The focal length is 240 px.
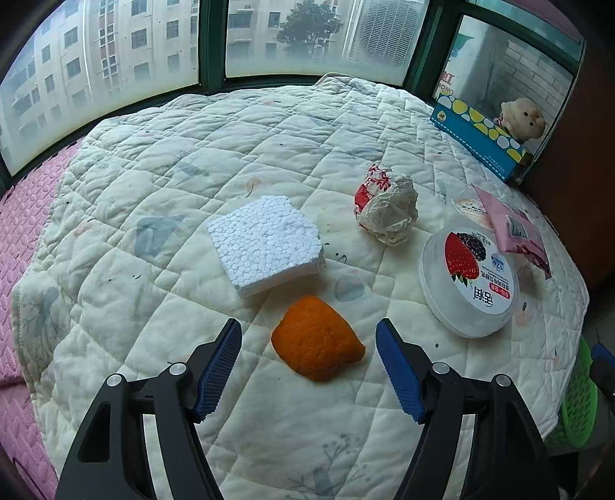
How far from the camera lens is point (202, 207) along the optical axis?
0.185 meters

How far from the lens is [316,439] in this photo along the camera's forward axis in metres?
0.103

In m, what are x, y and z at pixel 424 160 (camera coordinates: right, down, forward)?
(0.170, -0.146, 0.290)

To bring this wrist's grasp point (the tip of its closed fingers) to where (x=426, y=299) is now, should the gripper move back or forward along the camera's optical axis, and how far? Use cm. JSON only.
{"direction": "forward", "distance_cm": 2.3}

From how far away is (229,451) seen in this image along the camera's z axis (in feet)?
0.304

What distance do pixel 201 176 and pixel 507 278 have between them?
288 mm

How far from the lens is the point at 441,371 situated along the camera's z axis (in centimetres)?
6.9

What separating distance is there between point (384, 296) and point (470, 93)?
1021 mm

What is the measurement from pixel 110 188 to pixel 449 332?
13.76 inches

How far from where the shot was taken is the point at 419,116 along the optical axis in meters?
0.422

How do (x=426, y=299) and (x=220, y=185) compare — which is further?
(x=220, y=185)

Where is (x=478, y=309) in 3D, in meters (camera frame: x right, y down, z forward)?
(0.112, 0.031, 0.123)

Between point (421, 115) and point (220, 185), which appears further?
point (421, 115)

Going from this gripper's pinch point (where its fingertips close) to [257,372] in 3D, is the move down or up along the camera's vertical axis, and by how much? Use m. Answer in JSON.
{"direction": "down", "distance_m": 0.028}

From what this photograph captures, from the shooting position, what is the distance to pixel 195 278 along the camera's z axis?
148 mm

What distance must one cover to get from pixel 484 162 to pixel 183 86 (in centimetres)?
63.6

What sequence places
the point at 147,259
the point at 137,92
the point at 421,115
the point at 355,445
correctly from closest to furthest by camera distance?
the point at 355,445 < the point at 147,259 < the point at 137,92 < the point at 421,115

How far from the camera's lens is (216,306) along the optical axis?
140mm

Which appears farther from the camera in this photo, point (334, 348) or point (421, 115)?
point (421, 115)

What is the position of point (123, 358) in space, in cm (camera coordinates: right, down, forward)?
(-11.8, 6.2, 10.8)

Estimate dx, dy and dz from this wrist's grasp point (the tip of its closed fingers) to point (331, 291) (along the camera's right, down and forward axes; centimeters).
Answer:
(1.6, -1.5, 2.6)

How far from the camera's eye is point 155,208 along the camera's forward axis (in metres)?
0.176

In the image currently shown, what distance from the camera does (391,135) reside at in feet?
1.046

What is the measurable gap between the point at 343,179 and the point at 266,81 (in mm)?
378

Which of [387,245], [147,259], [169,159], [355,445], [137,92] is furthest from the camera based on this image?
[137,92]

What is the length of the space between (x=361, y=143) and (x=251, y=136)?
0.145 meters

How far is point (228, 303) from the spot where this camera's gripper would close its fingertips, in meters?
0.052
